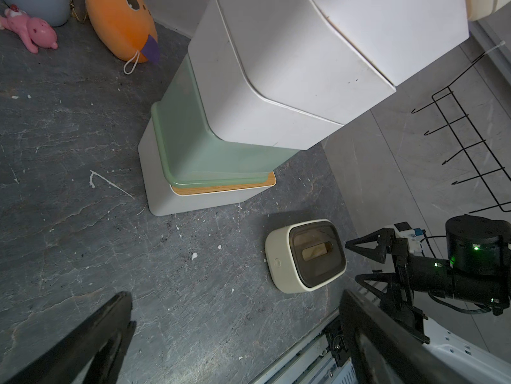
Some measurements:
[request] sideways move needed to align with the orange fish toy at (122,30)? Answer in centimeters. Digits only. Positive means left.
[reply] 18.5
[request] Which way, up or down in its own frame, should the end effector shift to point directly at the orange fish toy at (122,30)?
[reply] up
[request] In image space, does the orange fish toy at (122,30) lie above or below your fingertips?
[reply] above
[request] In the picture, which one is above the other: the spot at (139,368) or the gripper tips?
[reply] the gripper tips
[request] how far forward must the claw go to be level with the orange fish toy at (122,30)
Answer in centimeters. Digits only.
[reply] 34.9
